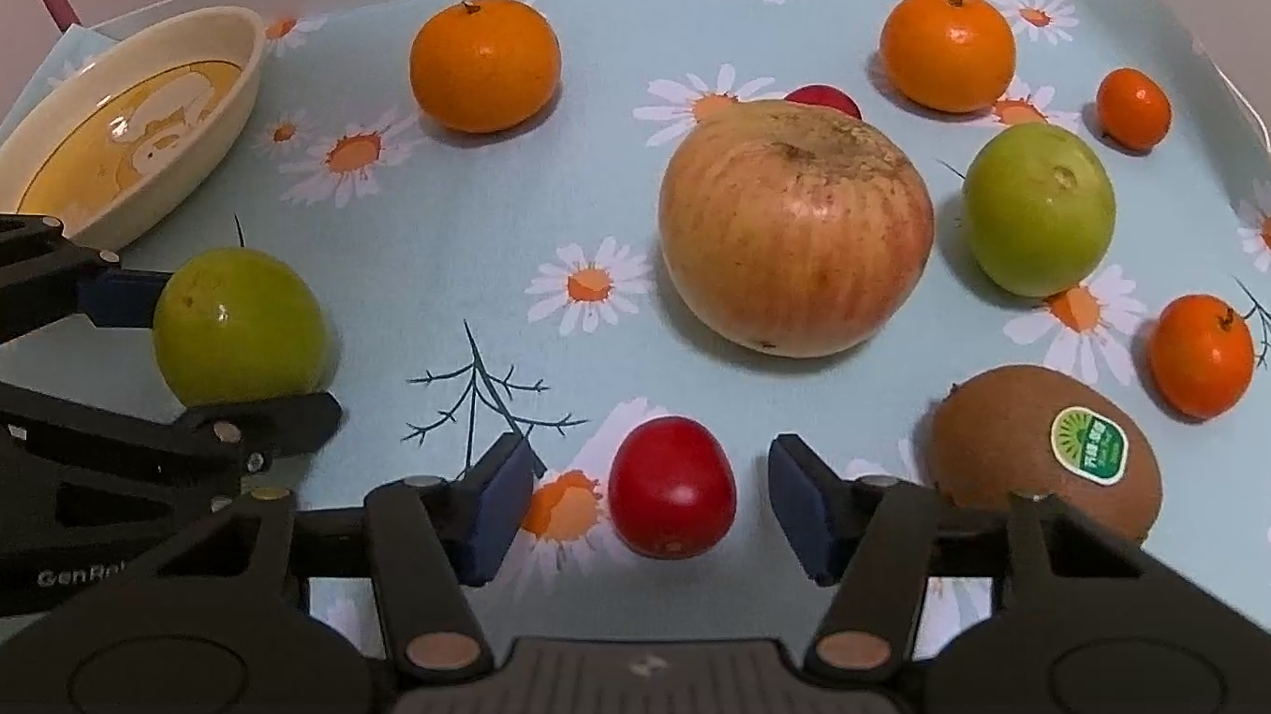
**Question:** Suppose someone mistakenly exchanged the positions of the red tomato near (670, 474) and the kiwi. Would the kiwi end up on the left or right of the red tomato near (670, 474) from this camera's view?
**Answer:** Left

**Question:** Always grabbing the rightmost remaining item in view, which of the red tomato near (670, 474) or the kiwi gets picked second?
**Answer:** The red tomato

**Question:** To centre the green apple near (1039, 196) by trimming the frame, which side should I trim, right or left?
**Answer:** Left

**Question:** Swinging the camera left or right: which one points it more at the green apple?
**Answer:** Right

